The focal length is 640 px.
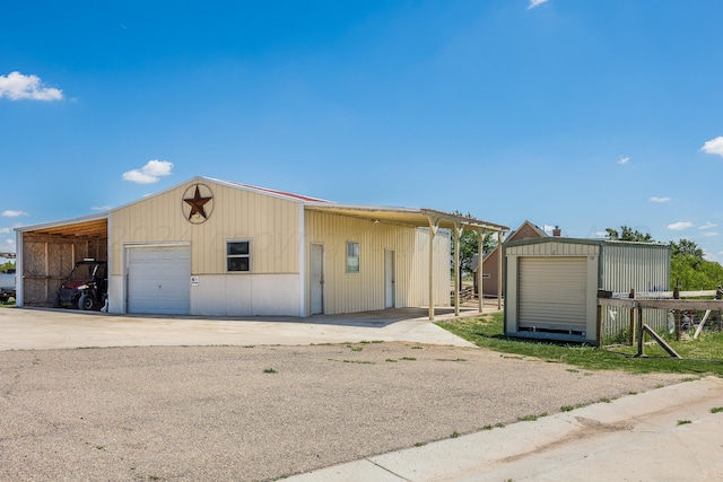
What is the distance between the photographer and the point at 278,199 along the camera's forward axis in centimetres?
1827

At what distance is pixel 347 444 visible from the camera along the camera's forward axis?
5.70 meters

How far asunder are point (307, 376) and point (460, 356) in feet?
11.7

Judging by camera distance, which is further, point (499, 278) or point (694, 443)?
point (499, 278)

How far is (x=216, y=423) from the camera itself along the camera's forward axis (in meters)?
6.16

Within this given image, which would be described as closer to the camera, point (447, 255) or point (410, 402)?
point (410, 402)

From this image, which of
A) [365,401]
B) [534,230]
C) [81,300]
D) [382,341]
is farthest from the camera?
[534,230]

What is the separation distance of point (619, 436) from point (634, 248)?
9.25 metres

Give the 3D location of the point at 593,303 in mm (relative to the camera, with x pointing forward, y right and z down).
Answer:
(13336, 4837, 1295)

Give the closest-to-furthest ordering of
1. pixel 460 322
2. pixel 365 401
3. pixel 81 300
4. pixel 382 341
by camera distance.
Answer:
pixel 365 401 → pixel 382 341 → pixel 460 322 → pixel 81 300

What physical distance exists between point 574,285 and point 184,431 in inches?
399

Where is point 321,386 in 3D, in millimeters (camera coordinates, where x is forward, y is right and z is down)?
(8055, -505, 1834)

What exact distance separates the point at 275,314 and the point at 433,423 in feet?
40.8

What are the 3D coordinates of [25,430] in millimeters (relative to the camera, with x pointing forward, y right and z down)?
(5742, -3015, 1703)

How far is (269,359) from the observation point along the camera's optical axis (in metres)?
10.3

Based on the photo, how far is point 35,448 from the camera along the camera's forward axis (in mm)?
5258

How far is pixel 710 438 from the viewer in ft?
20.2

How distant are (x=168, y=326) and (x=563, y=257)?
9724mm

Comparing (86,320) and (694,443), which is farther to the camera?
(86,320)

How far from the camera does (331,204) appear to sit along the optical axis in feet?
57.7

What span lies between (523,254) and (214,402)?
933cm

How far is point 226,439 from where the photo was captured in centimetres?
568

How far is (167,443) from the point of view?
5543 millimetres
